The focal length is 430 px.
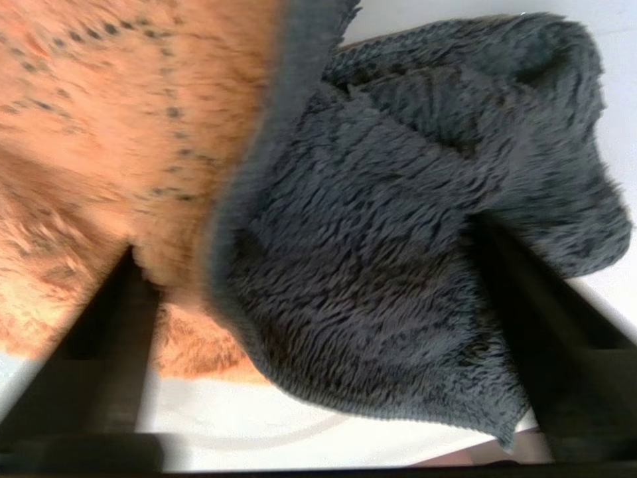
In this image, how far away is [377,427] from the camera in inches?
7.25

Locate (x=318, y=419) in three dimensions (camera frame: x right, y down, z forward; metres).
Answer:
(-0.001, 0.075, 0.177)

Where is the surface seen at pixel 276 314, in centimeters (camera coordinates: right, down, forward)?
(-1.0, 1.8, 10.2)

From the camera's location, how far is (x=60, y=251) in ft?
0.321

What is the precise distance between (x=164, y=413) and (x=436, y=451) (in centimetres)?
12.2

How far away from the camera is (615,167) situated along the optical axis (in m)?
0.133

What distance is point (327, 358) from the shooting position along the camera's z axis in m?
0.108

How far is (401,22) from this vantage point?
0.105 meters

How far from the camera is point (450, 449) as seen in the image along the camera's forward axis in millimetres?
197

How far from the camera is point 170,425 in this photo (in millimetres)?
168

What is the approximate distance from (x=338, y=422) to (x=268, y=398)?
34 mm

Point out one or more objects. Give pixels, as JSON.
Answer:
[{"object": "towel", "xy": [66, 133]}]

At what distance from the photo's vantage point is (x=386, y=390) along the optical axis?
11.5 cm
